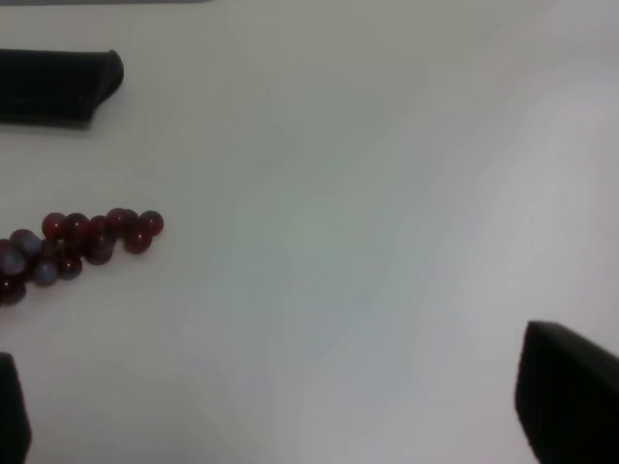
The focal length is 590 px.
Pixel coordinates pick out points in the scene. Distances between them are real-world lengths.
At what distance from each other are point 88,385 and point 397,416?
0.637 ft

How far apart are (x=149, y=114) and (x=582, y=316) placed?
373mm

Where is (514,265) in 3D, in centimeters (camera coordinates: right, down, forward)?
(14.0, 1.5, 41.8)

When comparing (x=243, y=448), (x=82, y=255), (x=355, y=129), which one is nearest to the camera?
(x=243, y=448)

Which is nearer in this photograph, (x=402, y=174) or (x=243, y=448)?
(x=243, y=448)

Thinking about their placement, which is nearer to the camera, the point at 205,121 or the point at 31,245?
the point at 31,245

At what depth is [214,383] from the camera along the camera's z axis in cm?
37.5

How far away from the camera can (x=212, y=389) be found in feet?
1.23

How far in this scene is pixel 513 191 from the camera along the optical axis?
45.3 cm

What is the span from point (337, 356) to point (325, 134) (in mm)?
196

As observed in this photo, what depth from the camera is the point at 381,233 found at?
43.5cm

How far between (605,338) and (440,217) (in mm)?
136

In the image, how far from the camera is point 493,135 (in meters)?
0.48

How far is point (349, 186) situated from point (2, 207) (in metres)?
0.27

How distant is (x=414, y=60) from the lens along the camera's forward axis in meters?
0.54

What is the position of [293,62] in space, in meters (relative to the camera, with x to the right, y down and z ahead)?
(-0.019, -0.166, 0.542)

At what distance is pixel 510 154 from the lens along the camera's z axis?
47.4 centimetres

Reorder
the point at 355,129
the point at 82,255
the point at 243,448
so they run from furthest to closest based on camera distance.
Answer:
1. the point at 355,129
2. the point at 82,255
3. the point at 243,448

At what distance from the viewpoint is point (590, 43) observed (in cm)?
54.6

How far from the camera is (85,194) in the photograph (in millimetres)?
463

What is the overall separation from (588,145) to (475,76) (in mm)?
113

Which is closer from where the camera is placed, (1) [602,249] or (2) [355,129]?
(1) [602,249]

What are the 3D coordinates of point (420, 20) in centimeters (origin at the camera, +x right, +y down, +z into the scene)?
(10.0, -21.3, 57.0)
